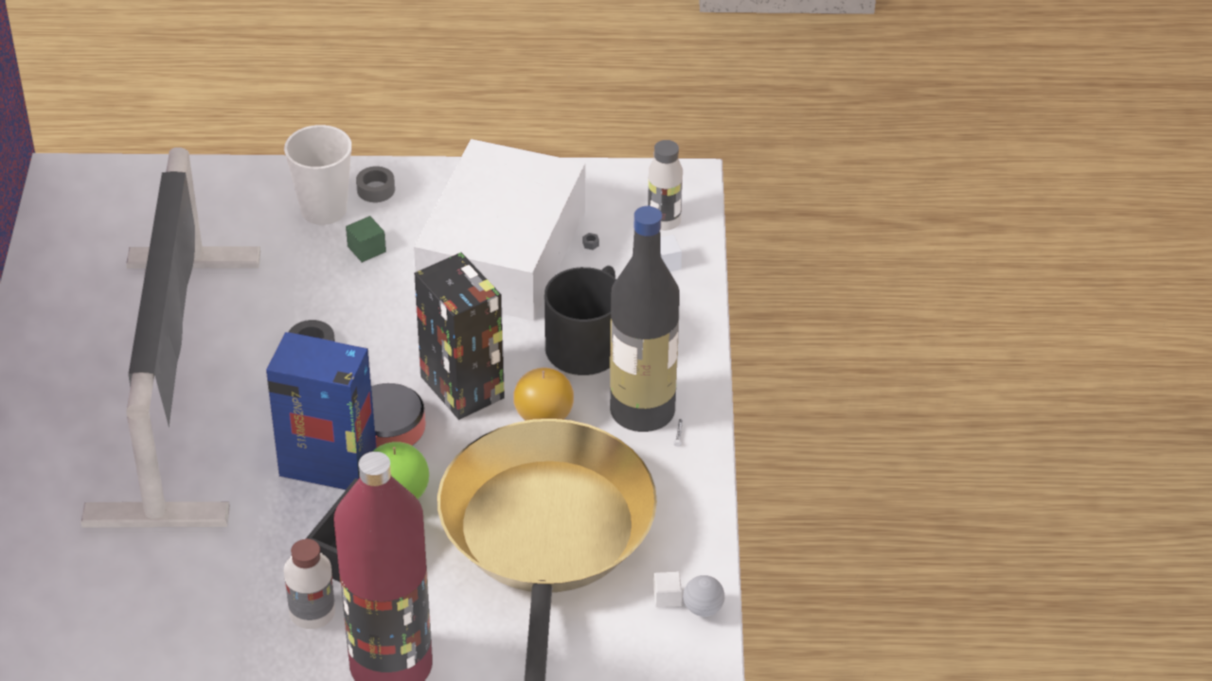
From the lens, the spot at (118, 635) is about 2.71 meters away.
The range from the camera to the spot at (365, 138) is 4.73 meters.
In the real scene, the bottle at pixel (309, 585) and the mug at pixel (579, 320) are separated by 0.47 meters, point to point.
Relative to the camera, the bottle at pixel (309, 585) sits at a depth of 2.67 meters.
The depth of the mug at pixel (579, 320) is 2.93 meters.
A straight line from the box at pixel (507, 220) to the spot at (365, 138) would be 1.73 meters long.
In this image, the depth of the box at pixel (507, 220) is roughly 3.06 meters.
